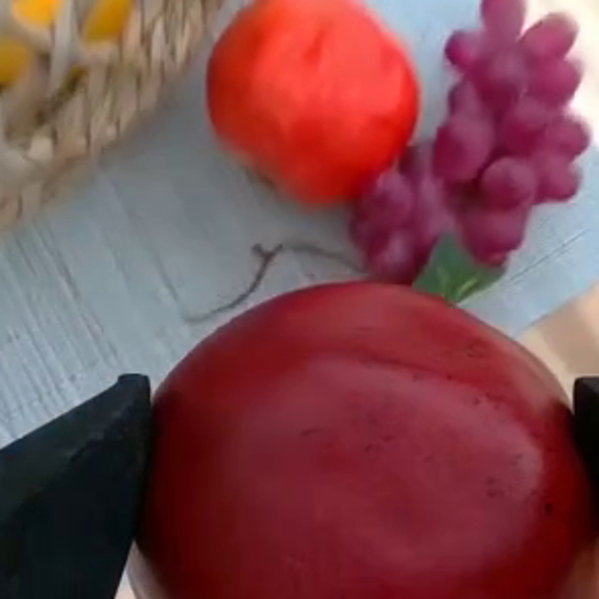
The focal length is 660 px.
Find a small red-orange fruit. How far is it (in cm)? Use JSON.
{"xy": [313, 86], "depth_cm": 20.4}
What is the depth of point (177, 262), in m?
0.259
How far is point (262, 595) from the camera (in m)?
0.084
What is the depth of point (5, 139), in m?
0.150
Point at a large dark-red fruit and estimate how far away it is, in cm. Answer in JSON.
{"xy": [364, 468], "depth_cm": 8.7}
